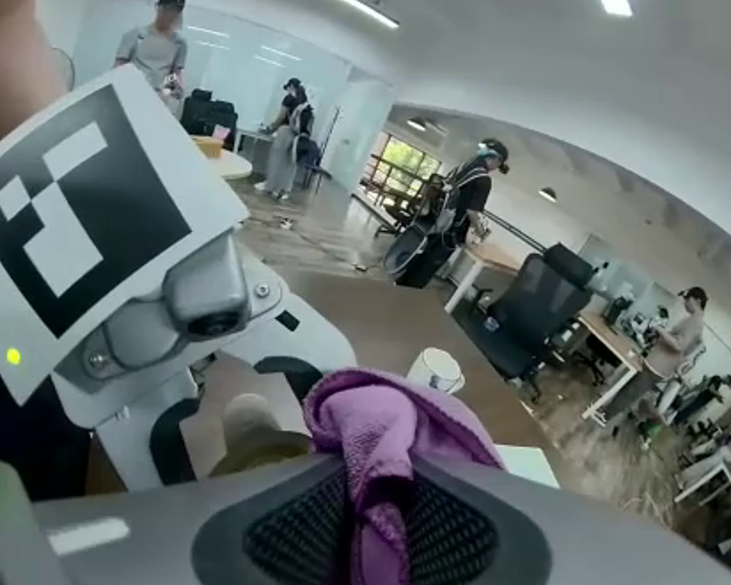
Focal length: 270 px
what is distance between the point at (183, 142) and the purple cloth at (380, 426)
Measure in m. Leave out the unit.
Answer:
0.12
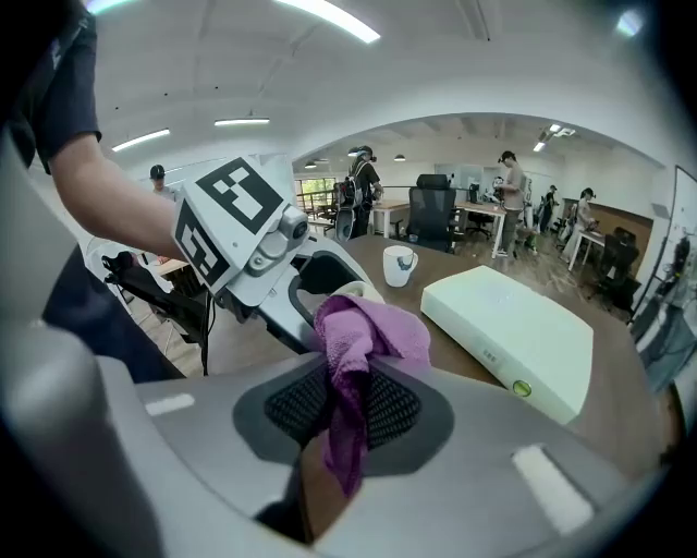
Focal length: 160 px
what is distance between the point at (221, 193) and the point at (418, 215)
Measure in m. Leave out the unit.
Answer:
1.98
